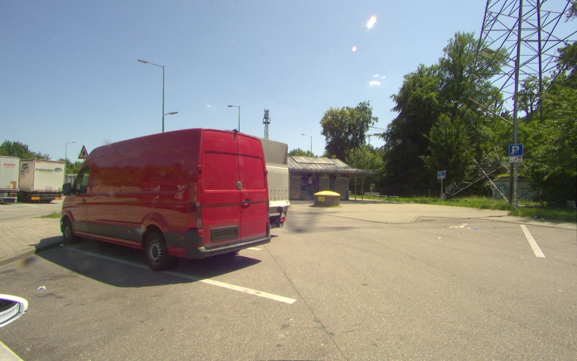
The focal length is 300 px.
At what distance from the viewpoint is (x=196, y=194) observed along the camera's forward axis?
487cm

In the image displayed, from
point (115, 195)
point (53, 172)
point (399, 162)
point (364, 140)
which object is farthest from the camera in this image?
point (364, 140)

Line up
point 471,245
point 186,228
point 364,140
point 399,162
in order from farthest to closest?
point 364,140
point 399,162
point 471,245
point 186,228

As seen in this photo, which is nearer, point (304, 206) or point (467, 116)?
point (304, 206)

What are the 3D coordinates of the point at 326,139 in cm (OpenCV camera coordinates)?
(873, -1030, 6812)

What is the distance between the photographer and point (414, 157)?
4826 cm

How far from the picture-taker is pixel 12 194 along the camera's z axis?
25.3 metres

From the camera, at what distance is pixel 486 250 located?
23.6 ft

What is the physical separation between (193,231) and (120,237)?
97.3 inches

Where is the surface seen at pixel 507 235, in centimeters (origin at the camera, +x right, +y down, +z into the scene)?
(703, 152, 951)

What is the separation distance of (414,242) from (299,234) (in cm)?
353

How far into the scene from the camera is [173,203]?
5120mm

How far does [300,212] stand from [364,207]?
559cm

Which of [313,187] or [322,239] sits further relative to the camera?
[313,187]

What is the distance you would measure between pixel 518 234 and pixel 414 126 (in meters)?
46.0

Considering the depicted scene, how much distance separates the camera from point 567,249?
23.9ft

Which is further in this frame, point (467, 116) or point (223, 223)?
point (467, 116)

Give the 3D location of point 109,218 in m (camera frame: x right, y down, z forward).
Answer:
(-3.97, 0.69, 6.52)

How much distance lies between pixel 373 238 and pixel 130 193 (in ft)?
21.7

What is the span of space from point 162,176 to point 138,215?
1022mm

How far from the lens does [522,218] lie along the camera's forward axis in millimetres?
14469

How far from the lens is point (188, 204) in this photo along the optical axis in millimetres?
4944

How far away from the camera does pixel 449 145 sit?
3112 centimetres
